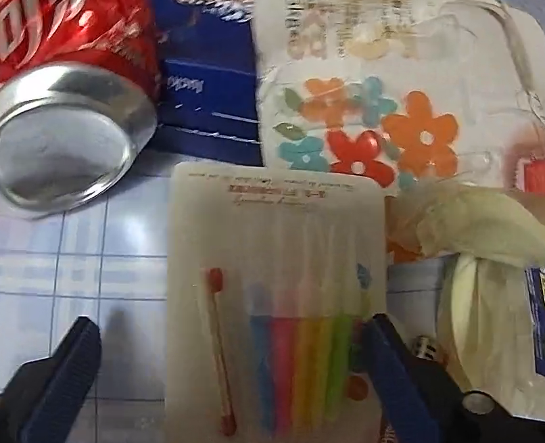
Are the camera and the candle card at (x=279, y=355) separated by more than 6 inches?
No.
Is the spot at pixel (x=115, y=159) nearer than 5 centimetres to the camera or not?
No.
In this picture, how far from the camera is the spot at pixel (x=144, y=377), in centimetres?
12.3 centimetres.
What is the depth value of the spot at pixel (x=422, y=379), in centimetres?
8.4 centimetres.
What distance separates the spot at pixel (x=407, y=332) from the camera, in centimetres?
15.0 centimetres.
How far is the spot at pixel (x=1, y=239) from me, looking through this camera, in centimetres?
13.0 centimetres.
